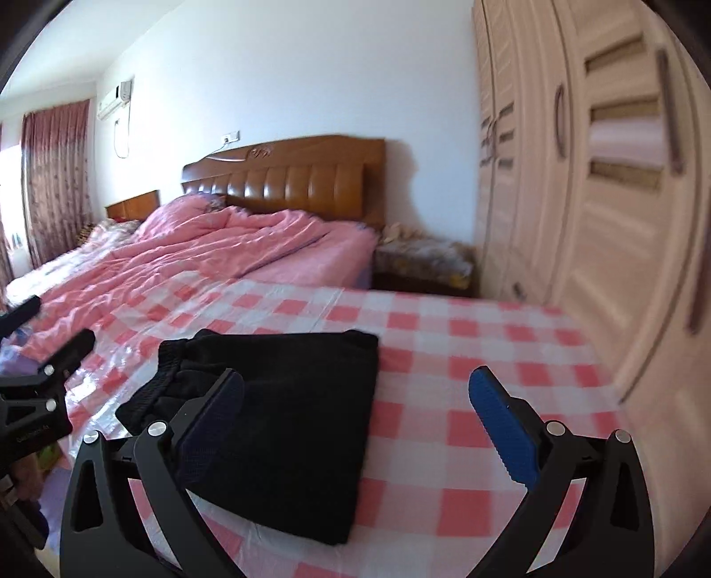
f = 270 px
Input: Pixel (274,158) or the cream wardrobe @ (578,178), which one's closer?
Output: The cream wardrobe @ (578,178)
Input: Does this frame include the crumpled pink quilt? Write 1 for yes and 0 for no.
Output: 1
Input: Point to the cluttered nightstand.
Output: (422,262)
